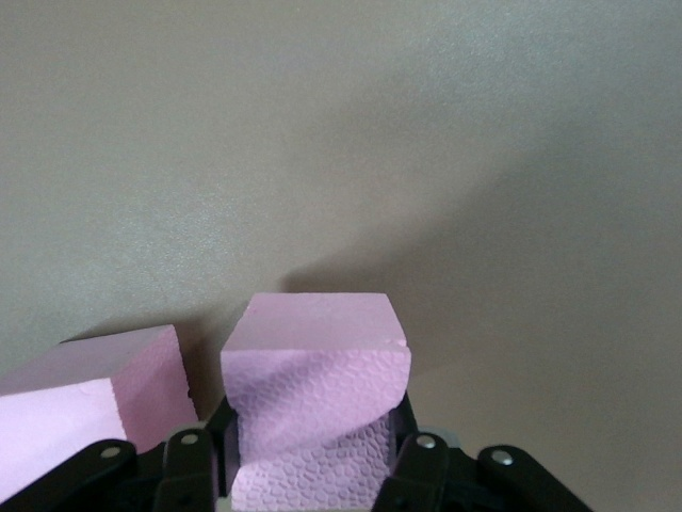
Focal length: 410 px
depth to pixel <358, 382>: 13.2 centimeters.
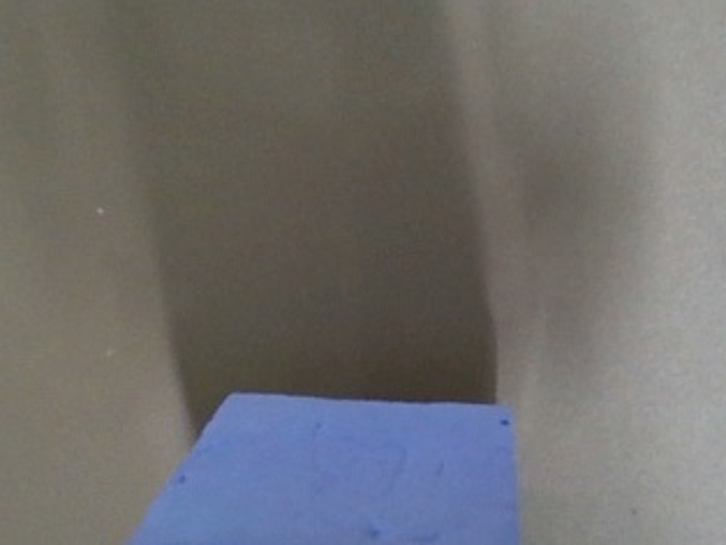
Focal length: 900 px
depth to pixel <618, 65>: 16.5 centimeters.
